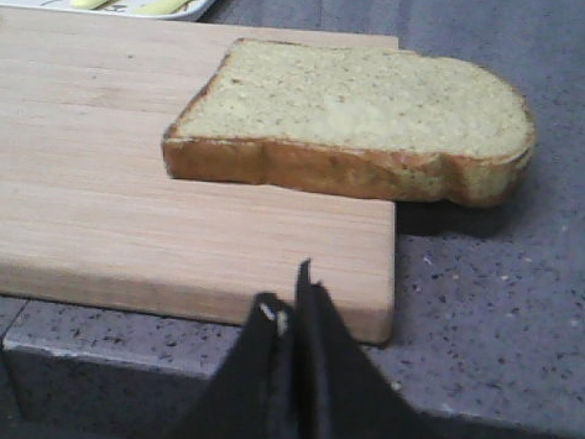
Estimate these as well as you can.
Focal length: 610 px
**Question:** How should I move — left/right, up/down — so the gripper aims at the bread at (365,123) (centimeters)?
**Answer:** right 3.0 cm; up 0.2 cm

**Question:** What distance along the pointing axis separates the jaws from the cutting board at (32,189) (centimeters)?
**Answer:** 11.7 cm

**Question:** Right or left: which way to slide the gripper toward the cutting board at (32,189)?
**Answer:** left

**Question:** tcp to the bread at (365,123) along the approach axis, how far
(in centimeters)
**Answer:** 14.0 cm

